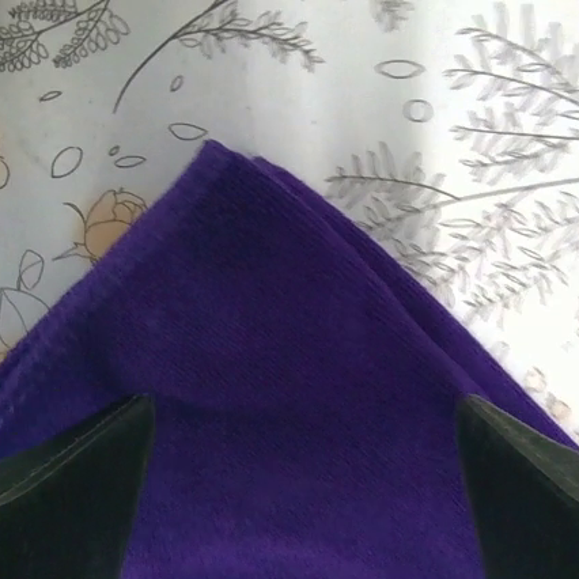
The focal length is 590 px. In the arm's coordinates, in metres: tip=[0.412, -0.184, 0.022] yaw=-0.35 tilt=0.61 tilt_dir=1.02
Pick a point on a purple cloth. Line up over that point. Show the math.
Purple cloth: pixel (245, 313)
Spot straight below the gripper: (296, 385)
Offset right in the picture ≈ -0.014 m
Offset up in the picture ≈ 0.021 m
Picture right, in the arm's axes = (cos(yaw), sin(yaw)) = (cos(-0.35), sin(-0.35)) = (0.939, -0.343)
Picture up, in the arm's axes = (-sin(yaw), cos(yaw)) = (0.343, 0.939)
Move = offset right × picture right + offset up × picture up = -0.014 × (0.939, -0.343) + 0.021 × (0.343, 0.939) = (-0.006, 0.025) m
New position = tip + move = (0.412, -0.184) + (-0.006, 0.025) = (0.406, -0.159) m
Distance to move = √((-0.006)² + 0.025²) = 0.026 m
Lined up before the move (within 0.02 m)? 0.026 ≥ 0.02, so no
